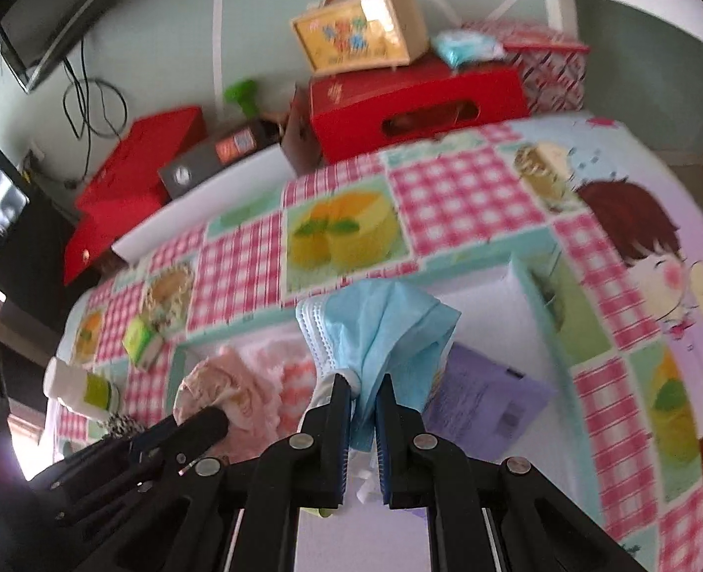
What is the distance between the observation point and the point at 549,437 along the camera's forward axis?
0.133m

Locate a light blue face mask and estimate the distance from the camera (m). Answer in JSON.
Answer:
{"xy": [381, 328], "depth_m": 0.116}

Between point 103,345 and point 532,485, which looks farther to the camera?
point 103,345

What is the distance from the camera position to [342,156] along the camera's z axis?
404 mm

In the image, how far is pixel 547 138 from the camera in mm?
261

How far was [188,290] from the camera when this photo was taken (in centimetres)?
32.2

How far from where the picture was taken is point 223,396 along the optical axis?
143 millimetres

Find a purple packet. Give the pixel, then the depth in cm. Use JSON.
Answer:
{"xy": [480, 398], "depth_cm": 13.6}

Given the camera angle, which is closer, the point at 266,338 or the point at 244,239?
the point at 266,338

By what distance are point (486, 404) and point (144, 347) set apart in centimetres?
32.6

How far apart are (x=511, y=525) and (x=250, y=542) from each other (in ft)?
0.182

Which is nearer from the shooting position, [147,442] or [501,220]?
[147,442]

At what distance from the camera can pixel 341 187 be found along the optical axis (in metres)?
0.314

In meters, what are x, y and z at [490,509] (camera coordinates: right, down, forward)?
(0.037, 0.059, 0.058)

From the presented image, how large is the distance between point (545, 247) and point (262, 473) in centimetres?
23.5

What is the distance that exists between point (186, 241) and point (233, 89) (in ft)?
1.158

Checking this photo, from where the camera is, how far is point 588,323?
0.523 ft

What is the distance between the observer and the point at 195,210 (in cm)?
41.7

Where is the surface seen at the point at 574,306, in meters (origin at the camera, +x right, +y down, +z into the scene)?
(0.155, 0.012, 0.171)
